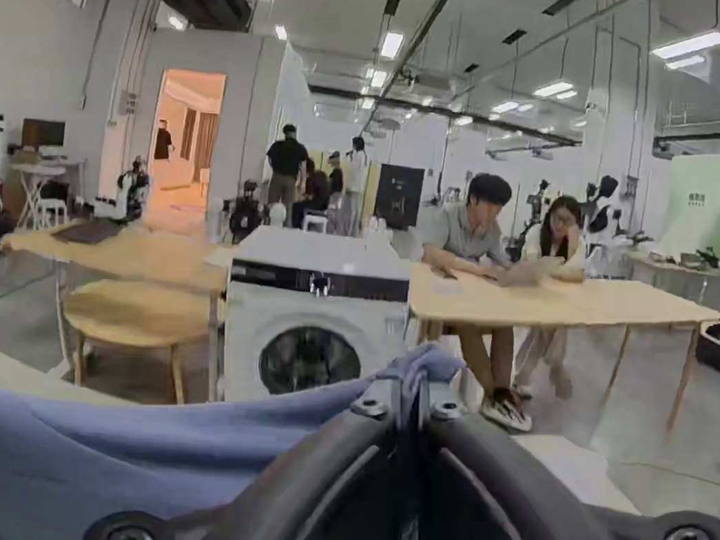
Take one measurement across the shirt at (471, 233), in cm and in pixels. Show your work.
Physical size ~ 48.7 cm
Endpoints: (420, 215), (501, 244)
Apparent size = sqrt((501 - 420)**2 + (244 - 215)**2) = 86 px
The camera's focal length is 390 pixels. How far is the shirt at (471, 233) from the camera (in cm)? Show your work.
Depth = focal length * physical size / apparent size = 390 * 48.7 / 86 = 220.8 cm
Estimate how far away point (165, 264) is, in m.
1.223
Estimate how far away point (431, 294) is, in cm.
146.2
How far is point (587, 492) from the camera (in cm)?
63.5
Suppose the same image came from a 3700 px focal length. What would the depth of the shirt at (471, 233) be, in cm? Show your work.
Depth = focal length * physical size / apparent size = 3700 * 48.7 / 86 = 2095.2 cm
